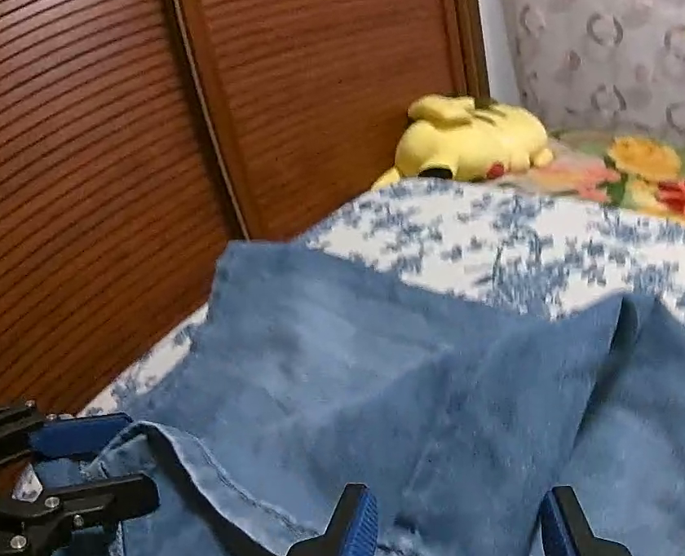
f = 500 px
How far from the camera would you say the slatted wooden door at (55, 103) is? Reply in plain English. The estimated depth of the slatted wooden door at (55, 103) from the camera is 0.648 m.
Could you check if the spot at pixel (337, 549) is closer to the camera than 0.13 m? Yes.
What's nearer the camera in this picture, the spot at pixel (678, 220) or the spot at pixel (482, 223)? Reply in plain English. Between the spot at pixel (678, 220) and the spot at pixel (482, 223), the one more in the foreground is the spot at pixel (482, 223).
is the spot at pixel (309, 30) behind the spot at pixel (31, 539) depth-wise Yes.
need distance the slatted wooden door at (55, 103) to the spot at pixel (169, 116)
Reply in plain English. In the real scene, the slatted wooden door at (55, 103) and the spot at pixel (169, 116) are separated by 0.199 m, point to point.
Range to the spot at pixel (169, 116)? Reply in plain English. From the lens, the spot at pixel (169, 116) is about 0.787 m away.
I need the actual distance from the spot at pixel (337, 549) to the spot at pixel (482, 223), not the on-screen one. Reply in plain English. Measured point to point, the spot at pixel (337, 549) and the spot at pixel (482, 223) are 0.295 m apart.
